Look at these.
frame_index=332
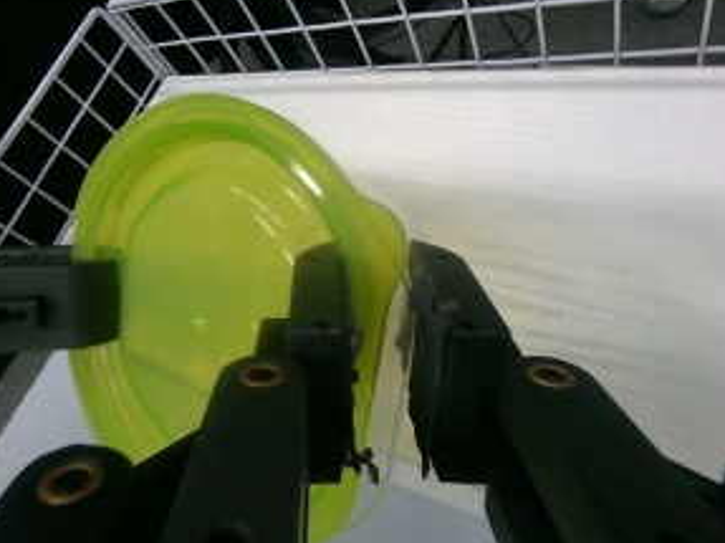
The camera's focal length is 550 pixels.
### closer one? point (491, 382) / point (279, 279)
Point (491, 382) is closest.

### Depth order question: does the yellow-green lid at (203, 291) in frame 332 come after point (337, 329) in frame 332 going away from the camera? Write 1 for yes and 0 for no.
1

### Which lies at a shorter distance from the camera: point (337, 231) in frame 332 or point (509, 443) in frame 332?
That would be point (509, 443) in frame 332.

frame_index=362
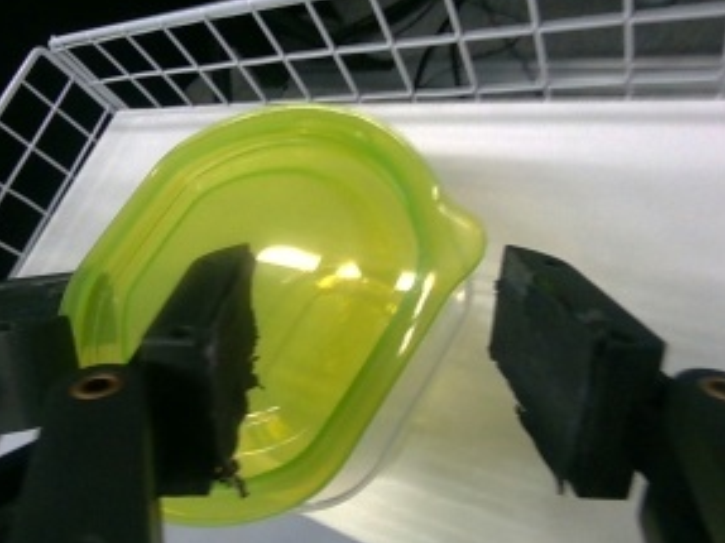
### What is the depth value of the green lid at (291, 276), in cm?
Around 16.4 centimetres.

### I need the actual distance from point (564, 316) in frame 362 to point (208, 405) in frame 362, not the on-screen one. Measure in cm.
~5.2 centimetres

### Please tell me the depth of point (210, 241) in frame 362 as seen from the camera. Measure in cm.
Point (210, 241) in frame 362 sits about 17.1 centimetres away.

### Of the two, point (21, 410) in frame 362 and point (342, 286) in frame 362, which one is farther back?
Point (342, 286) in frame 362, it's more distant.

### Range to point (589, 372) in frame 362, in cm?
7.3 centimetres.

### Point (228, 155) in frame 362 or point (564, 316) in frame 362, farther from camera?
Point (228, 155) in frame 362, I'd say.

